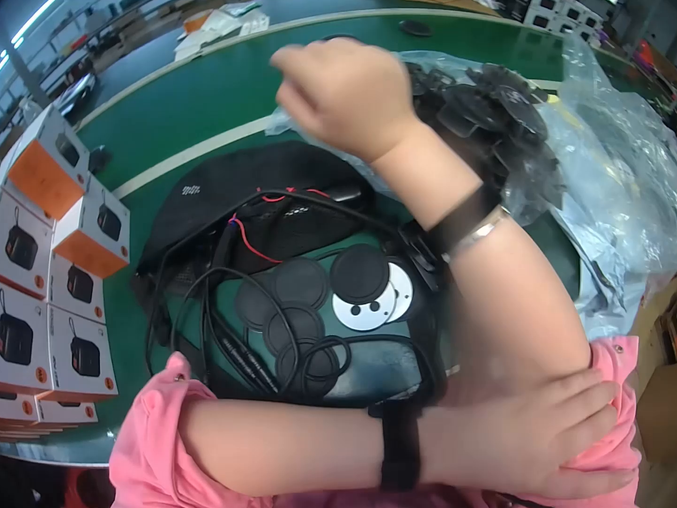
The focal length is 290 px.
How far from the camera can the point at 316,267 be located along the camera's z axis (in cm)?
30.2

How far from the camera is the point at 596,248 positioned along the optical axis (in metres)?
0.270

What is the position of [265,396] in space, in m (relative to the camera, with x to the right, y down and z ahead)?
(-0.073, 0.136, 0.249)

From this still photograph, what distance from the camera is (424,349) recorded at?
10.12 inches

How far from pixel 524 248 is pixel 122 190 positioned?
1.689 feet

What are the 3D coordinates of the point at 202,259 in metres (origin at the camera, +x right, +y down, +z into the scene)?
(-0.156, 0.004, 0.305)

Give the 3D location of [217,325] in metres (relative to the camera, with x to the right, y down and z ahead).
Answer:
(-0.124, 0.071, 0.269)

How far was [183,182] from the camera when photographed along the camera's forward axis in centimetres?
30.9

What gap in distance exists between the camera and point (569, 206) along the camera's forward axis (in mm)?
298

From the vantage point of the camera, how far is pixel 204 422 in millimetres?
148

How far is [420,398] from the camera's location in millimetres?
246

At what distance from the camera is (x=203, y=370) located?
24.6cm

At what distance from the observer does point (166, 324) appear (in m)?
0.287

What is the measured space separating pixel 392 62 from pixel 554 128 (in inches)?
12.09
